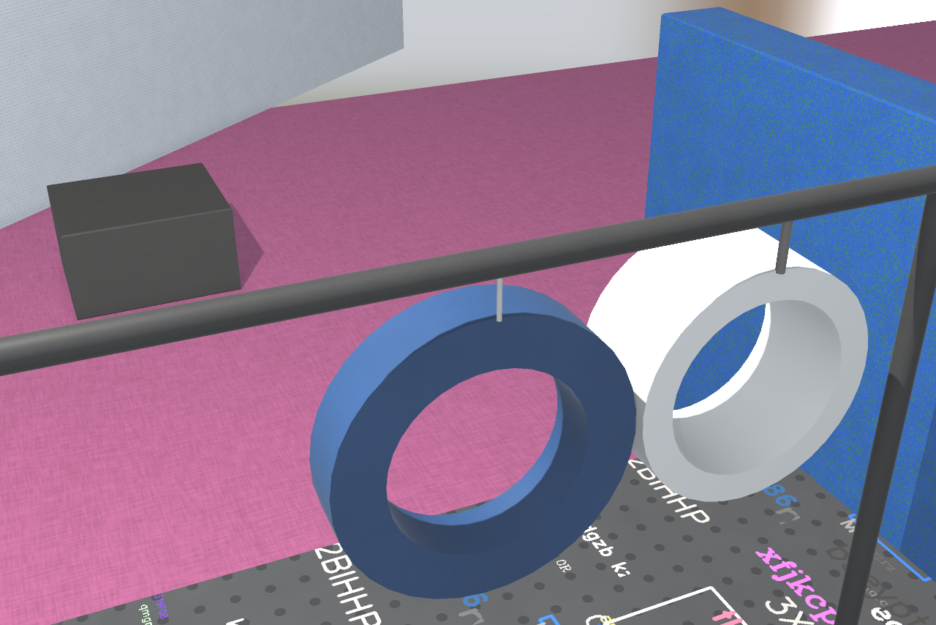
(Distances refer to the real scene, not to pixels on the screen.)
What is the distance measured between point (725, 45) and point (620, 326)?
5.642ft

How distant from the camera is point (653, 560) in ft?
2.214

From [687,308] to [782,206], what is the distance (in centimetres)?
4.8

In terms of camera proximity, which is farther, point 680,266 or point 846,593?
point 846,593

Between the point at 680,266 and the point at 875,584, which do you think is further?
the point at 875,584

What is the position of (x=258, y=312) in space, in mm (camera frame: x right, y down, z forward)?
(-59, 0, 306)

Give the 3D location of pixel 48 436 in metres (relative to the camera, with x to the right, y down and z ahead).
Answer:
(-0.938, 0.277, 2.430)

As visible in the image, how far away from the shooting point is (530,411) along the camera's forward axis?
2.515 m

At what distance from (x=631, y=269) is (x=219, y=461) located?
205.2cm

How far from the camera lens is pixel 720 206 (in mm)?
363

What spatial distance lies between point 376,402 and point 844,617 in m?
0.278

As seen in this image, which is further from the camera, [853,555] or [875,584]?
[875,584]

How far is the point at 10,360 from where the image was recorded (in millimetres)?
284

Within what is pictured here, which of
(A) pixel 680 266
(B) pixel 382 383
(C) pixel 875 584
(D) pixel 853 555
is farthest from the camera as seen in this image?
(C) pixel 875 584

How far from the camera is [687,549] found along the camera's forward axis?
68.4 cm

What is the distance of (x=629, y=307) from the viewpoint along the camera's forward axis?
0.407m

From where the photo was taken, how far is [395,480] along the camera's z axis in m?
2.289

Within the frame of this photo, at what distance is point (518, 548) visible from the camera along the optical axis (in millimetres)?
397

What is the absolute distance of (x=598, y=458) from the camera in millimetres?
393

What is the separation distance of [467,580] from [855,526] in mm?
190

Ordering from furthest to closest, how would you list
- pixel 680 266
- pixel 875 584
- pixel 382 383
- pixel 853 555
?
pixel 875 584 → pixel 853 555 → pixel 680 266 → pixel 382 383

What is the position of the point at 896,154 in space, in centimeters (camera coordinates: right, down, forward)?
(65.7, -24.3, 166.5)
